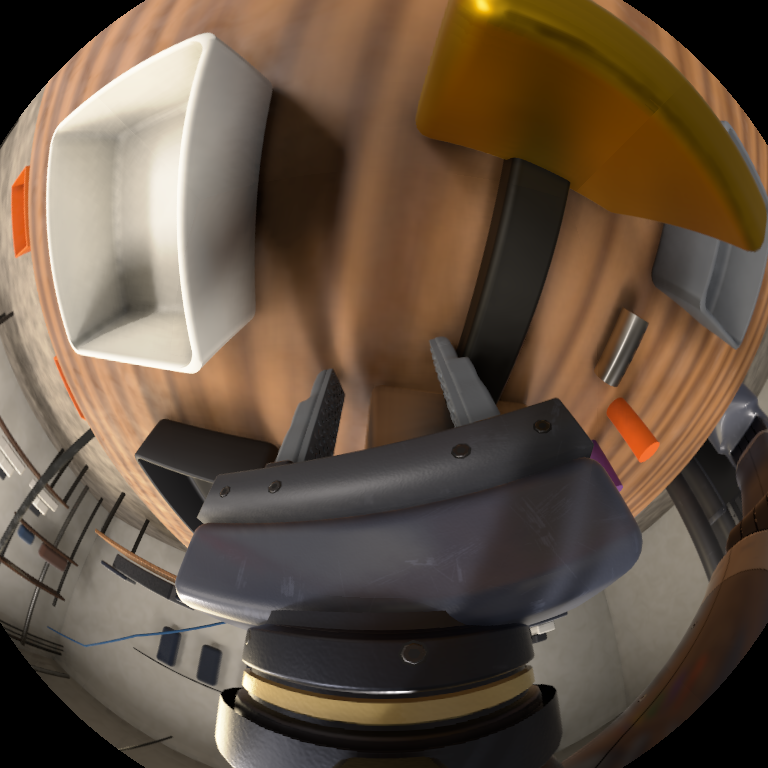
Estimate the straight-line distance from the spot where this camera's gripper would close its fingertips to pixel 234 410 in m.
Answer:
0.121

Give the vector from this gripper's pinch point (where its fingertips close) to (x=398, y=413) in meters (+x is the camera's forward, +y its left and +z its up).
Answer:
(-0.012, -0.007, -0.025)

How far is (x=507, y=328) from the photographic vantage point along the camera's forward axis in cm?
12.5

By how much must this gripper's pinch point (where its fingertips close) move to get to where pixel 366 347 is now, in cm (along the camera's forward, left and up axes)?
(-0.2, 1.0, 1.2)

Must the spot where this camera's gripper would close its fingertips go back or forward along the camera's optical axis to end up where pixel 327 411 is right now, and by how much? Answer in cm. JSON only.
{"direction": "back", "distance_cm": 2.8}

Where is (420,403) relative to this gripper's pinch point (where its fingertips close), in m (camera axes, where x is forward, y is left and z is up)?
(-0.002, -0.020, -0.020)

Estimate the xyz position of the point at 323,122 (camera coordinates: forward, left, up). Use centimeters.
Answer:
(8.3, 2.8, 12.2)

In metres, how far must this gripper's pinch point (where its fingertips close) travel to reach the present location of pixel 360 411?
0.040

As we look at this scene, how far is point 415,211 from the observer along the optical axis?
111 mm

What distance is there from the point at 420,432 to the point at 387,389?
3.7 centimetres

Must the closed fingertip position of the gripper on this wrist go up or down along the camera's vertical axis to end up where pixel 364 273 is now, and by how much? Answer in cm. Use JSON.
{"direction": "up", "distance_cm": 4.7}

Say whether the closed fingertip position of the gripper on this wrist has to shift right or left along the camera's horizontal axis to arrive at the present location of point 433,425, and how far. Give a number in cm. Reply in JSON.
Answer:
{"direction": "right", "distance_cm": 2.5}

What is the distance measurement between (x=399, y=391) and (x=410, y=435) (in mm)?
36

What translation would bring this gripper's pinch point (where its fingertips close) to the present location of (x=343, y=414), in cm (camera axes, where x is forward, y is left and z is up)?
(2.7, 2.8, -3.0)

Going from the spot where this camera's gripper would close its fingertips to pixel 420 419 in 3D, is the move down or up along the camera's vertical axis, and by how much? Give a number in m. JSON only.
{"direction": "down", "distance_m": 0.028}

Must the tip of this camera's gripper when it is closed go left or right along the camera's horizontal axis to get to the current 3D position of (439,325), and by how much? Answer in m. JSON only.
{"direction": "right", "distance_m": 0.030}

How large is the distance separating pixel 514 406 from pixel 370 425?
3.82 inches

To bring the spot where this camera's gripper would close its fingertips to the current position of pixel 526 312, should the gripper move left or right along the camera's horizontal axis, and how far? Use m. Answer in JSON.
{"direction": "right", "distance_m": 0.070}

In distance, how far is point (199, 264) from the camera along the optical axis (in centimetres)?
7.6

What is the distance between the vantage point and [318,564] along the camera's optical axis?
1.75 inches
